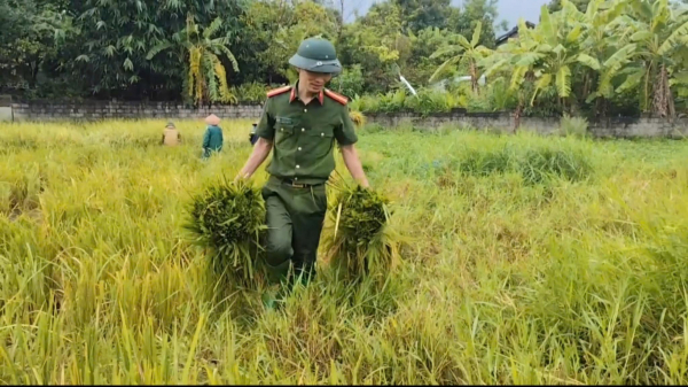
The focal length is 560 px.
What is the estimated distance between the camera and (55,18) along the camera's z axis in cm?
1600

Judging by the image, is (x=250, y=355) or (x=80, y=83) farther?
(x=80, y=83)

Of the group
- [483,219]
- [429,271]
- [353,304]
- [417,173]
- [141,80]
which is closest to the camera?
[353,304]

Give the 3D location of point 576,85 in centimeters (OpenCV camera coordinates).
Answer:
(580, -269, 1389)

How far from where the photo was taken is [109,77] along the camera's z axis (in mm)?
17031

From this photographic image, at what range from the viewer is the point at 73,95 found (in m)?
17.8

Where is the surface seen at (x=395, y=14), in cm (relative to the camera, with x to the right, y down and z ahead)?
(219, -768, 2386)

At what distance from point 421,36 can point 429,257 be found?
69.9 feet

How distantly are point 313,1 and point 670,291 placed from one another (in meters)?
21.2

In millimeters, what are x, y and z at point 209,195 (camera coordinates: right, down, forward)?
(-647, 11, 2670)

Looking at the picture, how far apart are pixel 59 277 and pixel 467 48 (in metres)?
16.2

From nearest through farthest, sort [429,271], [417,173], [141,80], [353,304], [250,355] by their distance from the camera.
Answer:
[250,355] → [353,304] → [429,271] → [417,173] → [141,80]

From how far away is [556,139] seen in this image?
744 centimetres

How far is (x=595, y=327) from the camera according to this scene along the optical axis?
2.06 m

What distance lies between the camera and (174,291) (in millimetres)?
2512

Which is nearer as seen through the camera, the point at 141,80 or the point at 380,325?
the point at 380,325

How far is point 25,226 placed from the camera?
11.2ft

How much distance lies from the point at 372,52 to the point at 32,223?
16.9 meters

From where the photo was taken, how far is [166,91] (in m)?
19.1

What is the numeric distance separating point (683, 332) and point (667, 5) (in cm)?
1287

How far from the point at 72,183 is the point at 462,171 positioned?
13.4ft

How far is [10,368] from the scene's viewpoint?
5.68ft

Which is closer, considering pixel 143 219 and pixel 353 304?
pixel 353 304
